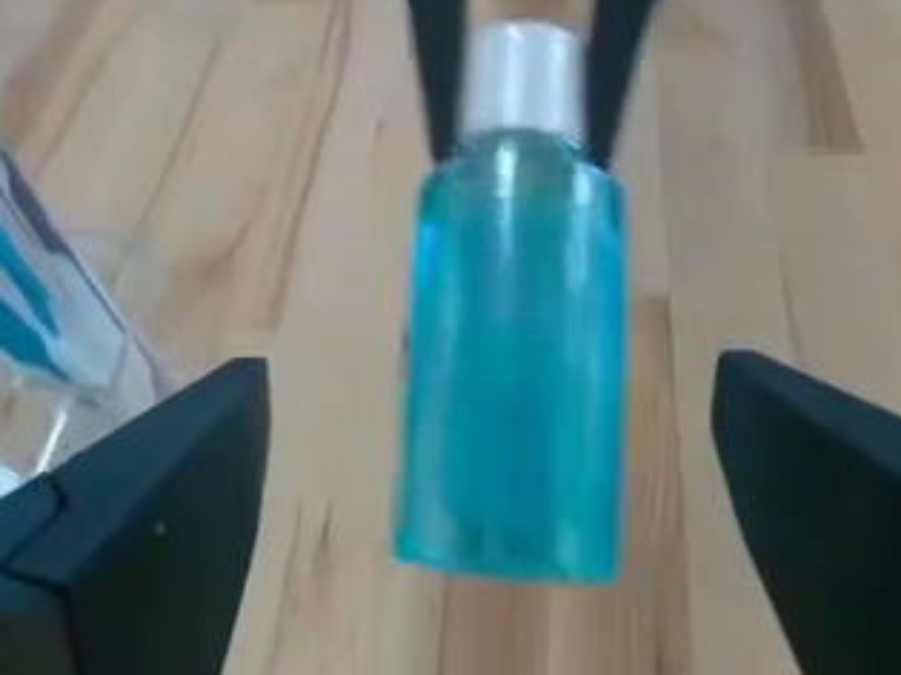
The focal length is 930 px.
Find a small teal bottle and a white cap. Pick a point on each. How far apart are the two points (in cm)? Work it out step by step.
Small teal bottle: at (516, 327), depth ≈ 14.5 cm
White cap: at (522, 67), depth ≈ 15.8 cm
Difference across the image ≈ 4.3 cm
Depth difference = 15.8 − 14.5 = 1.3 cm
Total distance = √(difference across the image² + depth difference²) = √(4.3² + 1.3²) = 4.5 cm
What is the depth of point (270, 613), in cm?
30.3
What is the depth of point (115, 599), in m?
0.063
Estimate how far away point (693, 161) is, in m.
0.414
